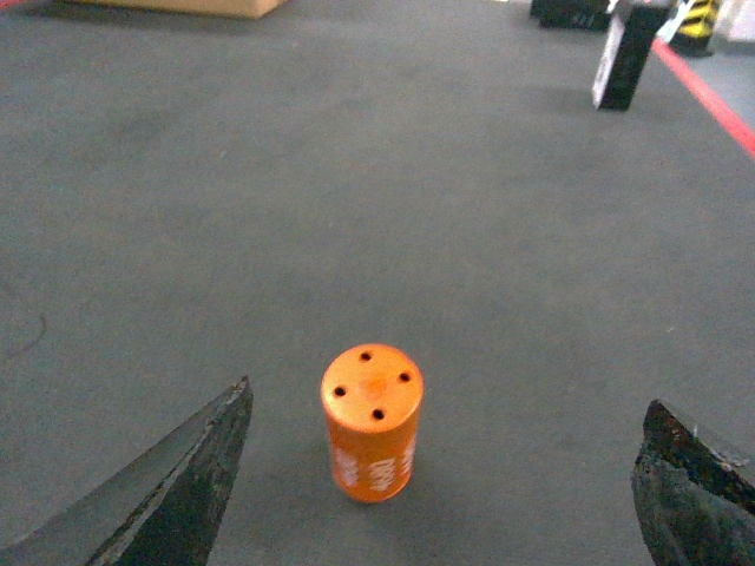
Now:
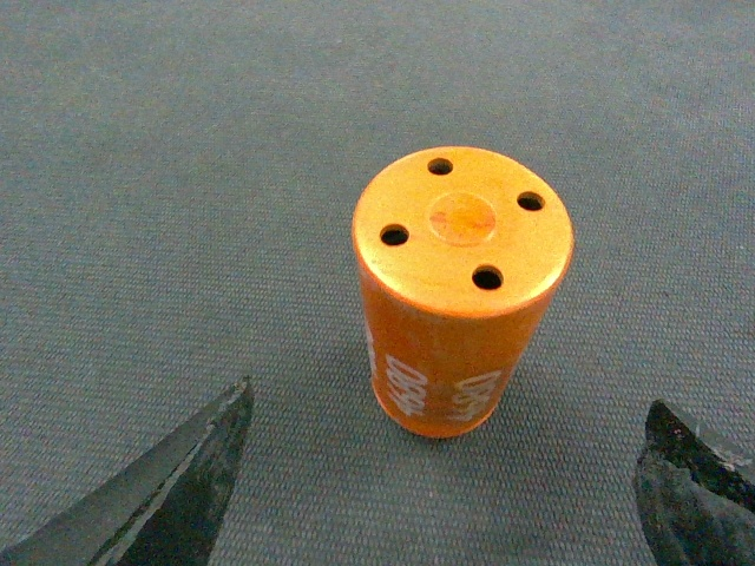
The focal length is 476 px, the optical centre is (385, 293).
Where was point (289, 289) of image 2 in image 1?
[285, 403]
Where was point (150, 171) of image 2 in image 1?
[199, 317]
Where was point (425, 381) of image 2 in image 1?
[355, 462]
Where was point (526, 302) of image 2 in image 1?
[395, 425]
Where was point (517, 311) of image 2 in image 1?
[391, 430]
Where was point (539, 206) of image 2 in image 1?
[408, 380]
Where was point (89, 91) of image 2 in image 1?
[158, 254]
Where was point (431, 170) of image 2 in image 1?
[360, 359]
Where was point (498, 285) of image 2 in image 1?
[382, 418]
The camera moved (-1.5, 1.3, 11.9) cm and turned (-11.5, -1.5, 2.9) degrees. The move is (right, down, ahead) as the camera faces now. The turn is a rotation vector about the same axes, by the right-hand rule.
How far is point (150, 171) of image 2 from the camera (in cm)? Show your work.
In image 1: (199, 317)
Lens distortion: small
With the camera's turn undone = (199, 317) rotated by (11.5, 1.5, -2.9) degrees = (211, 230)
Disparity in x = 211 − 150 = 61 px
Pixels from centre = 211 − 385 = -174 px
Depth = (focal length × move right − pixels from centre × move ahead) ÷ disparity = (476 × (-1.5) − (-174) × 11.9) ÷ 61 = (-714 − (-2070.6)) ÷ 61 = 1356.6 ÷ 61 = 22.2 cm
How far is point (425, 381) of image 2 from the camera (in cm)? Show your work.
In image 1: (355, 462)
Lens distortion: small
With the camera's turn undone = (355, 462) rotated by (11.5, 1.5, -2.9) degrees = (374, 361)
Disparity in x = 374 − 425 = -51 px
Pixels from centre = 374 − 385 = -11 px
Depth = (focal length × move right − pixels from centre × move ahead) ÷ disparity = (476 × (-1.5) − (-11) × 11.9) ÷ (-51) = (-714 − (-130.9)) ÷ (-51) = -583.1 ÷ (-51) = 11.4 cm
